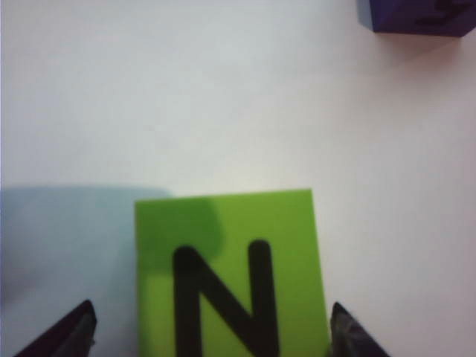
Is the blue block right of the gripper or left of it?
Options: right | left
right
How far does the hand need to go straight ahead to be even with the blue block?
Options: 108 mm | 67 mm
108 mm
